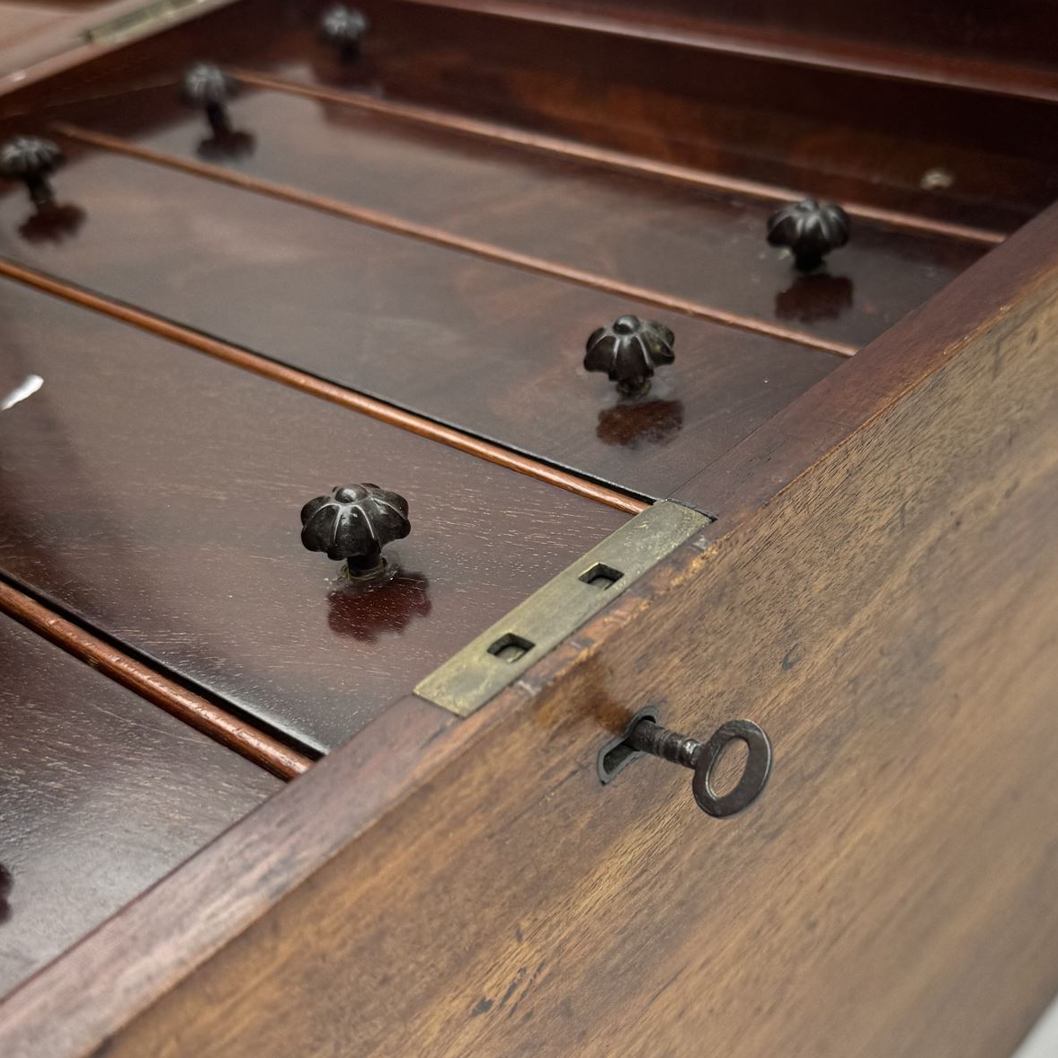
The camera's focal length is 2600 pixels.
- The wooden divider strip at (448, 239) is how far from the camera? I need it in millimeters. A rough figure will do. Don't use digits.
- five hundred ninety-two millimetres
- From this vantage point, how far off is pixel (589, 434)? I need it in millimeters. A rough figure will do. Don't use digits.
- five hundred fourteen millimetres
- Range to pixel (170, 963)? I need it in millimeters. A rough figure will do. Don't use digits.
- three hundred ninety-six millimetres
